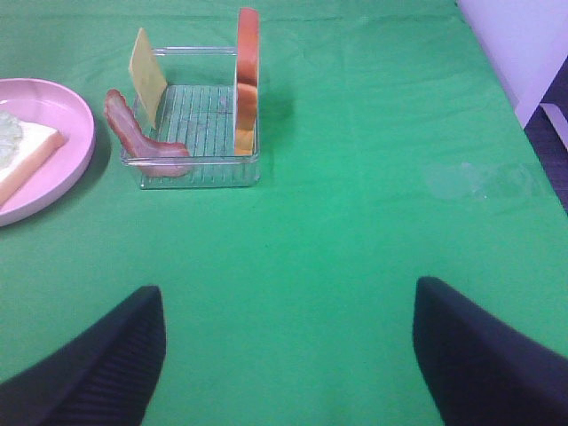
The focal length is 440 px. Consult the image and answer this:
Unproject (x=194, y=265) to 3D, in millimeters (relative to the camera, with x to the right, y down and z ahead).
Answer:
(-80, 62, 397)

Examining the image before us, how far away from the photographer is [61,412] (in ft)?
0.218

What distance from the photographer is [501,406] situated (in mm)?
79

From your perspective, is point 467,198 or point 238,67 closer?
point 238,67

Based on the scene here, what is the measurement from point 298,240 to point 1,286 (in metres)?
0.258

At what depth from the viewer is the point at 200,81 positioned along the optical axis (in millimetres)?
571

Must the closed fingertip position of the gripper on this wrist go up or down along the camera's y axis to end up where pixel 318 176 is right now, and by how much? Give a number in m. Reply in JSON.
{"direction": "up", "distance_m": 0.053}

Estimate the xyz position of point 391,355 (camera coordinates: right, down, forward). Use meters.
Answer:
(0.085, 0.124, 0.351)

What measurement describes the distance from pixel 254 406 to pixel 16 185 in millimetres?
313

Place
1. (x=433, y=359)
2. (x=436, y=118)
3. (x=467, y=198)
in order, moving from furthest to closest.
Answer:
1. (x=436, y=118)
2. (x=467, y=198)
3. (x=433, y=359)

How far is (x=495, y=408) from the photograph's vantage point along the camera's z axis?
81mm

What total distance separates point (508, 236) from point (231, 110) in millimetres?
331

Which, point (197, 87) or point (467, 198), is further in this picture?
point (197, 87)

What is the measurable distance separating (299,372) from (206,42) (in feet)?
1.539

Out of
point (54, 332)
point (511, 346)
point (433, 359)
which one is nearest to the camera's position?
point (511, 346)

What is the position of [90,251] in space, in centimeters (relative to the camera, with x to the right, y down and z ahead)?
(-17.5, 4.9, 40.3)

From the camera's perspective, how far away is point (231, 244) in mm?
412

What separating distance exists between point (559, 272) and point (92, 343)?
429mm

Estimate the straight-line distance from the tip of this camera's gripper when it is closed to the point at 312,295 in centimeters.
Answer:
26.8

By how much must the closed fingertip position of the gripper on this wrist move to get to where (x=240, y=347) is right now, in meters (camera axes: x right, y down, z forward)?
(-0.034, 0.087, 0.231)

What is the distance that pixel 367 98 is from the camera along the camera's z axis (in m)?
0.557

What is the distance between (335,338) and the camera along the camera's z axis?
35.8cm

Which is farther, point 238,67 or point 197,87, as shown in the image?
point 197,87

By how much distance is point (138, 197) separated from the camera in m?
0.445

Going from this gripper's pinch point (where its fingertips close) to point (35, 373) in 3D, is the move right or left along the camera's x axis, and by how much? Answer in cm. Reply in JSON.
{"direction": "left", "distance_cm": 4.3}

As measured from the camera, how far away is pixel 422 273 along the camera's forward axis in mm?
399

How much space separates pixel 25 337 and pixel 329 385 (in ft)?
0.786
